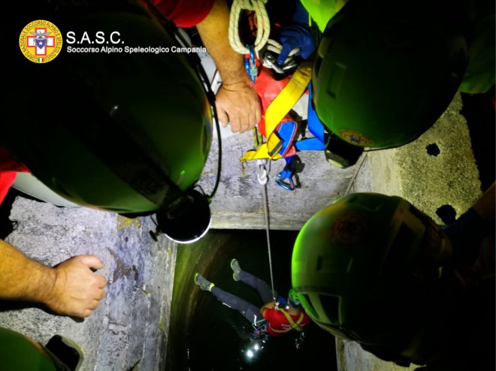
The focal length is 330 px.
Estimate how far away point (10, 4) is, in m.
0.489
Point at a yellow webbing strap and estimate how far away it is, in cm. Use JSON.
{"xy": [281, 113], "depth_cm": 95.1}
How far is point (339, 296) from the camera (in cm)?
73.4
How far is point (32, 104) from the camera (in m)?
0.495
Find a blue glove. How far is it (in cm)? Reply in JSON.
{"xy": [296, 41], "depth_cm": 88.1}
